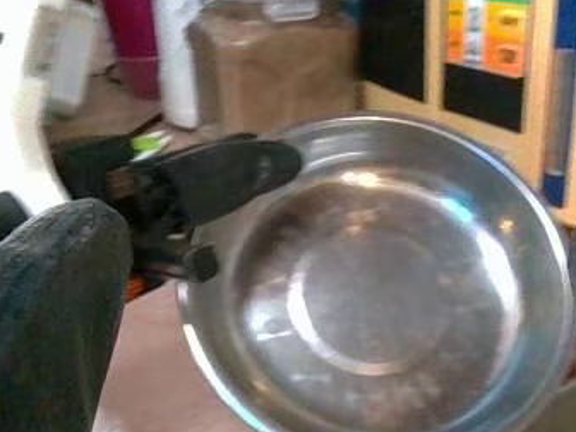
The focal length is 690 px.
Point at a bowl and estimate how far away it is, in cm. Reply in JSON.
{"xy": [381, 321], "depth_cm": 29.1}
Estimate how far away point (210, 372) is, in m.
0.265
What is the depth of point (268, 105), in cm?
49.8
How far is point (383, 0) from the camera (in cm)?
48.2
